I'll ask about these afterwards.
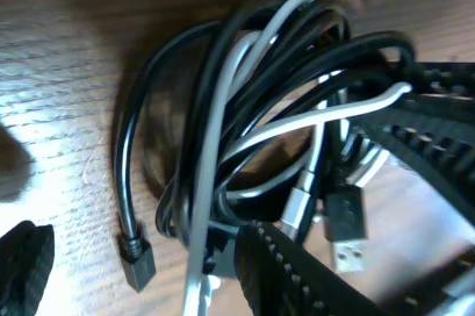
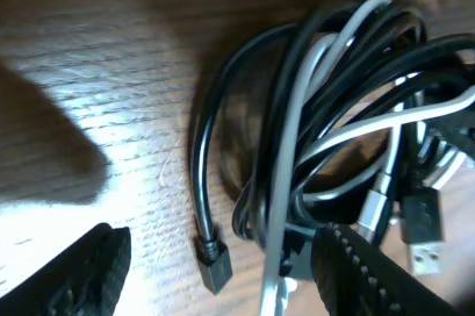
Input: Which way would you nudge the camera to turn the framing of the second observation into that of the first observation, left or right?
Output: right
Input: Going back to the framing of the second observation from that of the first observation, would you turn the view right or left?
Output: left
